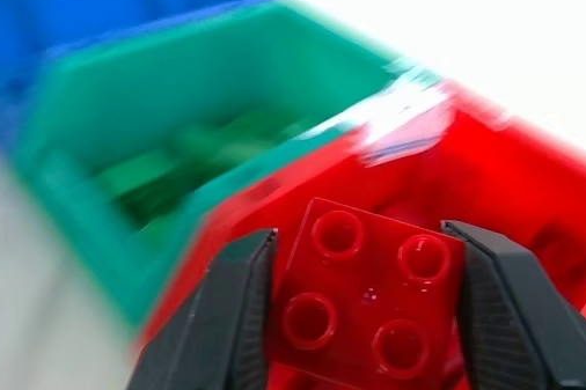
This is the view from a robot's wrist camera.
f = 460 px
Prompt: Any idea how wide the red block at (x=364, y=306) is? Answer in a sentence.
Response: The red block at (x=364, y=306) is approximately 0.032 m in width.

